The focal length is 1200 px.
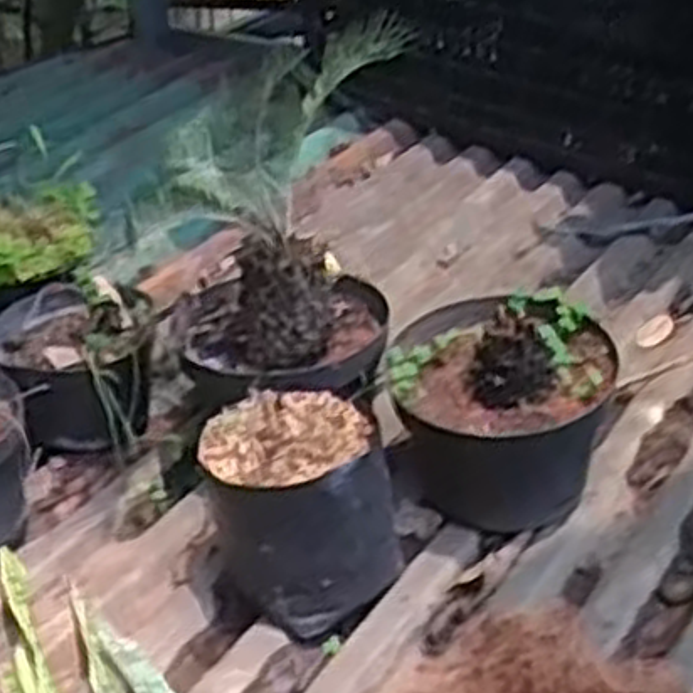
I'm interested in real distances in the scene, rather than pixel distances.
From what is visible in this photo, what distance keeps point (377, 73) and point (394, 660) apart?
44.22 inches

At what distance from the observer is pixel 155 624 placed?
42.32 inches

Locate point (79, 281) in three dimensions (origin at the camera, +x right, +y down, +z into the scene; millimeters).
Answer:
(-281, -69, 1281)

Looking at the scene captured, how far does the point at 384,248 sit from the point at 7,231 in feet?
1.746

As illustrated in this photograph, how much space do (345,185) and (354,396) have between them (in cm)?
75.1

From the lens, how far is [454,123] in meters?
1.865

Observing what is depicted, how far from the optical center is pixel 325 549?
1016 millimetres

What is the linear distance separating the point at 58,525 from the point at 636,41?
1.025 m

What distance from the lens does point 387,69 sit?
1.888 m

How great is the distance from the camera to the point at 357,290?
1258mm

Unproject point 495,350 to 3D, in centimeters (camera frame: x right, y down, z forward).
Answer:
(13.7, 0.4, 110.1)

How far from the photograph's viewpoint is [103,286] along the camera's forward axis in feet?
4.188

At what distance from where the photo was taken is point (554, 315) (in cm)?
116.5

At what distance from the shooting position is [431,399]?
110.9 cm

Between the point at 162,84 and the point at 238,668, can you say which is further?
the point at 162,84

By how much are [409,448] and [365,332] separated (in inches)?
5.87

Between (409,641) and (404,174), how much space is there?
0.912m

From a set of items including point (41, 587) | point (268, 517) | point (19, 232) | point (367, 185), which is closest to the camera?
point (268, 517)

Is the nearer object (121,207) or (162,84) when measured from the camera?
(121,207)

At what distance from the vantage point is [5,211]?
1359 mm

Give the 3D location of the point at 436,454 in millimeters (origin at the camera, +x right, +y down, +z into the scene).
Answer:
(83, 100, 1115)

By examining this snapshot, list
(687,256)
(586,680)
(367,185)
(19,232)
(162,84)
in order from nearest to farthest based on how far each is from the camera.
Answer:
(586,680)
(19,232)
(687,256)
(367,185)
(162,84)

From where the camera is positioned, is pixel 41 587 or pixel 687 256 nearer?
pixel 41 587
